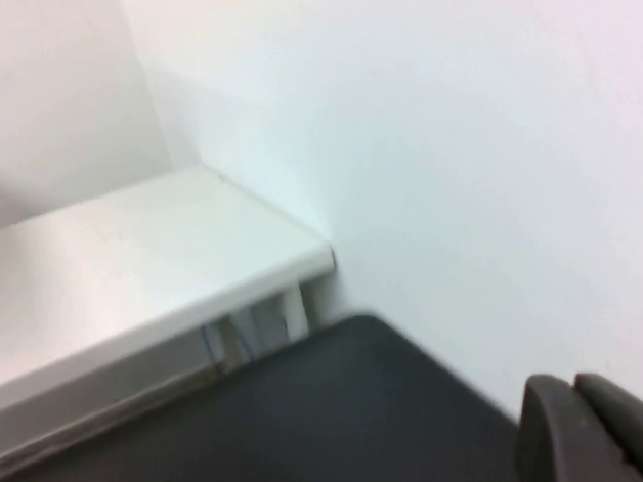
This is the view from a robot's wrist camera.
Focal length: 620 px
Tell me how far into the scene point (75, 125) sits, measured from the camera.
1. 32.5 inches
2. 12.0 inches
3. 19.7 inches
4. 53.7 inches
4
Estimate the camera's range to point (542, 386).
1. 9.0 inches
2. 4.2 inches
2
Give the depth of point (506, 275) relative to the camera.
1. 84.8 inches
2. 53.6 inches
3. 33.8 inches
4. 21.4 inches
4
Give the depth of point (203, 131) relative to the camera.
1. 20.6 inches
2. 44.8 inches
2
Along the viewing direction, how far away is point (137, 280)?
1. 37.7 inches
2. 68.1 inches
3. 20.9 inches
4. 11.5 inches
1
